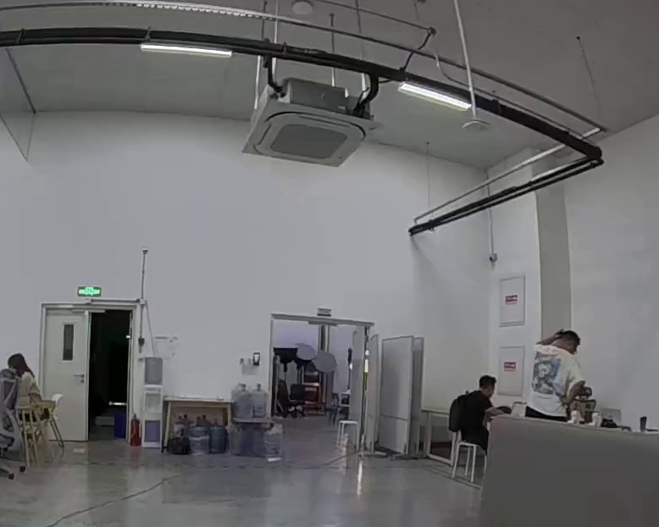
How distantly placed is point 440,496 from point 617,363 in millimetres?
4062

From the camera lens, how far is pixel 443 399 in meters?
8.049

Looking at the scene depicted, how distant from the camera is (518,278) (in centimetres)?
823.5

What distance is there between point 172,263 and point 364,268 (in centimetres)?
308.4

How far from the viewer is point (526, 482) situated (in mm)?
1324

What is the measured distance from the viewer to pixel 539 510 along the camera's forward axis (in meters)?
1.240

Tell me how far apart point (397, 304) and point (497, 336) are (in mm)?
1991

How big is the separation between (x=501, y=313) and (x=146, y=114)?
6828mm

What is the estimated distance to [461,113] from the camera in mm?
7418

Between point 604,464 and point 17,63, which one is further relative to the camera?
point 17,63

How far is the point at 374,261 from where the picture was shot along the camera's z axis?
8162 millimetres

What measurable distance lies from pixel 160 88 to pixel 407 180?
4.397 metres

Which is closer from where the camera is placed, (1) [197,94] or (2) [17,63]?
(2) [17,63]

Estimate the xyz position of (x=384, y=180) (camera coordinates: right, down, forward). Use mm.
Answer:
(983, -1469, 8562)

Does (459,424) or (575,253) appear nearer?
(459,424)

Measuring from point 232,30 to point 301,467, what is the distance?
5.317 meters

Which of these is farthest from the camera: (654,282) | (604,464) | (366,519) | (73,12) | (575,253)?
(575,253)

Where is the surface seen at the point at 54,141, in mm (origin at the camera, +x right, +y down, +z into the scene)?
(-4089, -2176, 6717)

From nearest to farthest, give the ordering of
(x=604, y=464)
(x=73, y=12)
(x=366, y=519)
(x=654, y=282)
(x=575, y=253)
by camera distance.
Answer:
(x=604, y=464), (x=366, y=519), (x=73, y=12), (x=654, y=282), (x=575, y=253)

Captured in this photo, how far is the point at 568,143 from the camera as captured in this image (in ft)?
15.964

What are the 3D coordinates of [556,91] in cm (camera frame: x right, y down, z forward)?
(323.3, -260.1, 639.1)

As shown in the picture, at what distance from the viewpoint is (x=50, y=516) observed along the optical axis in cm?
262.7

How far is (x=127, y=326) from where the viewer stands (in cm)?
701.8
